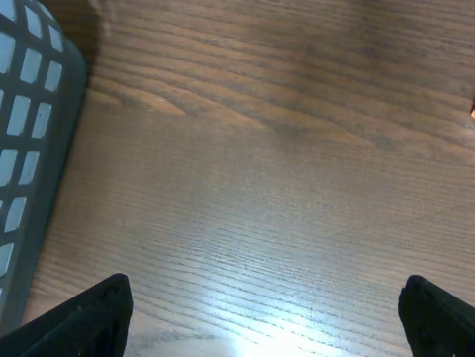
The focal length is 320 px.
- Is the grey lattice basket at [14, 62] left or right of the robot hand?
- From the hand's current position, the grey lattice basket is to the left.
- How far ahead of the fingertips, along the approach axis, is the grey lattice basket?
- Ignoring sideways offset, the grey lattice basket is ahead of the fingertips along the gripper's pointing direction by 13.9 centimeters.
